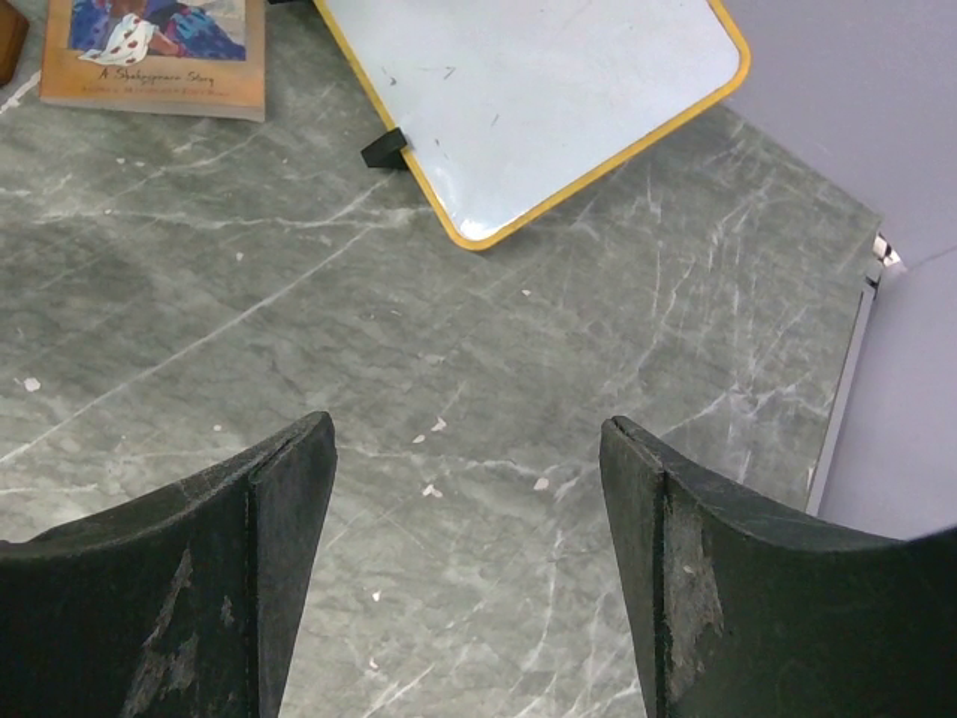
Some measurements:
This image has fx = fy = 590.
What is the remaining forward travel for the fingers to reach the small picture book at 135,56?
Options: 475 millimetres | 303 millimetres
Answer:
303 millimetres
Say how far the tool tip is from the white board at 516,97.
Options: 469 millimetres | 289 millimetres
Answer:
289 millimetres
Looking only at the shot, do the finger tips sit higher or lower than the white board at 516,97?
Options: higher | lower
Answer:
lower
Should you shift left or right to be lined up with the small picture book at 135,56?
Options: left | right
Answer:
left
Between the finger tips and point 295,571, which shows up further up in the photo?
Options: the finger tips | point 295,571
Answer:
the finger tips
